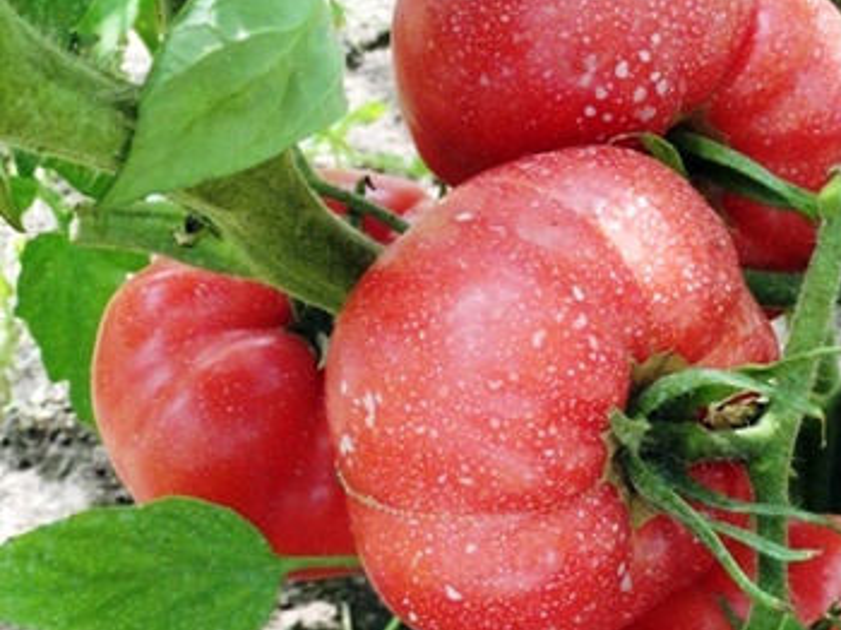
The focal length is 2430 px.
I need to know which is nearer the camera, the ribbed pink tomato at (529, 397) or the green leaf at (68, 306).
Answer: the ribbed pink tomato
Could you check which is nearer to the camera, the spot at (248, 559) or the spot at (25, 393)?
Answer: the spot at (248, 559)
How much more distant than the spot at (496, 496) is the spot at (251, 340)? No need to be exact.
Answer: 4 in
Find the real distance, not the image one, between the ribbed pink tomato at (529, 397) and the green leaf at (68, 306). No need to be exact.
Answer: 9 in
